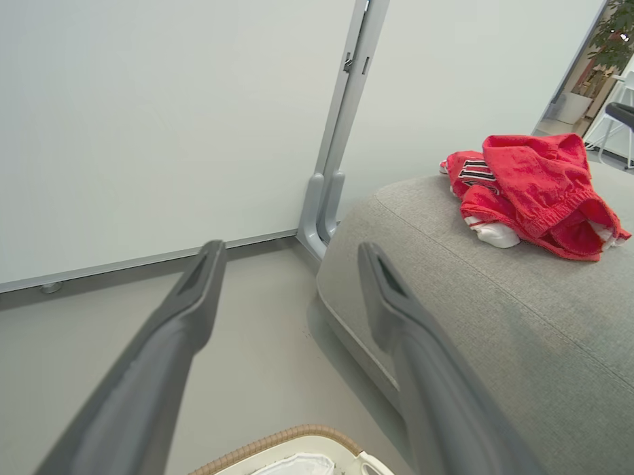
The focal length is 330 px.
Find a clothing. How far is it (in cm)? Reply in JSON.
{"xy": [533, 193], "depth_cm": 38.7}
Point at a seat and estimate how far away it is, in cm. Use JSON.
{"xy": [526, 327], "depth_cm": 36.8}
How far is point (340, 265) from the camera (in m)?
0.587
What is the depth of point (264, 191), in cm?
77.8
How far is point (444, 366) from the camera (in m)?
0.078
